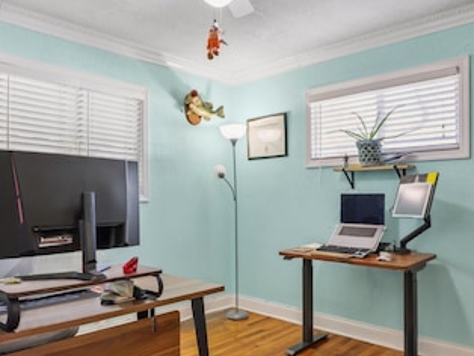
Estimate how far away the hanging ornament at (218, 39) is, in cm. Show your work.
Opposite edges: (216, 19), (210, 60)
Actual size ≈ 20.1 cm
Apparent size = √((216 − 210)² + (60 − 19)²) = 41 px
Focal length ≈ 420 px
Depth = focal length × actual size / apparent size = 420 × 20.1 / 41 = 205.9 cm
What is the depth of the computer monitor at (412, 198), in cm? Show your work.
Opposite edges: (394, 200), (431, 200)
Actual size ≈ 24.9 cm
Apparent size = 431 − 394 = 37 px
Depth = focal length × actual size / apparent size = 420 × 24.9 / 37 = 282.6 cm
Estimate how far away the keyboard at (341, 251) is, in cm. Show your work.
Opposite edges: (318, 247), (368, 253)
Actual size ≈ 35.4 cm
Apparent size = √((368 − 318)² + (253 − 247)²) = 50 px
Depth = focal length × actual size / apparent size = 420 × 35.4 / 50 = 297.4 cm
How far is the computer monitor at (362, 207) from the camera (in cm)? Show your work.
Opposite edges: (340, 209), (385, 209)
Actual size ≈ 33.6 cm
Apparent size = 385 − 340 = 45 px
Depth = focal length × actual size / apparent size = 420 × 33.6 / 45 = 313.6 cm
